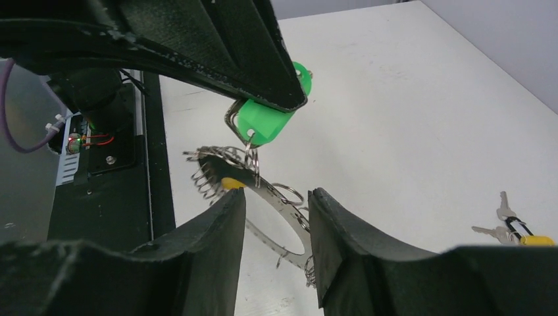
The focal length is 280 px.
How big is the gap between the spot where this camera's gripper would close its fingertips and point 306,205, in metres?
0.270

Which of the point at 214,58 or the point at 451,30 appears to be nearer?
the point at 214,58

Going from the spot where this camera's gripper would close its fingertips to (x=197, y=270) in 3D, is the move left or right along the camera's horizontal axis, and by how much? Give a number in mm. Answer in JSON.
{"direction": "left", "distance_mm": 18}

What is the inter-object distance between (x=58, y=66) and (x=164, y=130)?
0.381 metres

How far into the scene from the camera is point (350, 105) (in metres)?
0.532

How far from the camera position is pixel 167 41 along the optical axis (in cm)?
11.7

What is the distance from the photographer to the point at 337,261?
0.270ft

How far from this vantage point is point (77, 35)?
101mm

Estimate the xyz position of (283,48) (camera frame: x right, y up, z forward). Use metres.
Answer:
(0.002, 0.054, 0.136)

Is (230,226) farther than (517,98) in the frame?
No

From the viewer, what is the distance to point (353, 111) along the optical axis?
1.717ft

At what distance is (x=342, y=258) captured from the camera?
7.6 cm

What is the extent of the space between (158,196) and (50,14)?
355mm

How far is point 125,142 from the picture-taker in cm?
46.4

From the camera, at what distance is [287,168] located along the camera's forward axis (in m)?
0.449

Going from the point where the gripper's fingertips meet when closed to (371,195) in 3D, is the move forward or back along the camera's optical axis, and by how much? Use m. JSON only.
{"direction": "forward", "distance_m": 0.274}

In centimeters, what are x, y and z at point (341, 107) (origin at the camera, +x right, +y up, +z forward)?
(11.5, 9.8, 52.9)

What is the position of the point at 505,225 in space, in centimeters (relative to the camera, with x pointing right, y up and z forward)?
(31.9, -9.2, 39.8)

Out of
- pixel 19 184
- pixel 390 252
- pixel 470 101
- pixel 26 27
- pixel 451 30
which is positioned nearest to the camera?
pixel 390 252

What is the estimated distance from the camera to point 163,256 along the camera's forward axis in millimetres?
63

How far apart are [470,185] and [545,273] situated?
486 millimetres

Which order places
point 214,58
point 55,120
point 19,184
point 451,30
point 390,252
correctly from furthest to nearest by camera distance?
point 451,30, point 55,120, point 19,184, point 214,58, point 390,252

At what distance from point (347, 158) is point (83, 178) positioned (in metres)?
0.410

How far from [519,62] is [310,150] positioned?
480mm

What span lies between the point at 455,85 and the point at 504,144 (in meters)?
0.156

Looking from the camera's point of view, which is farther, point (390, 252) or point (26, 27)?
point (26, 27)

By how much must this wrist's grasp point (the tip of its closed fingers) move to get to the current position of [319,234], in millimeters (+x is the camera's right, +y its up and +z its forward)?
(18, -12, -33)
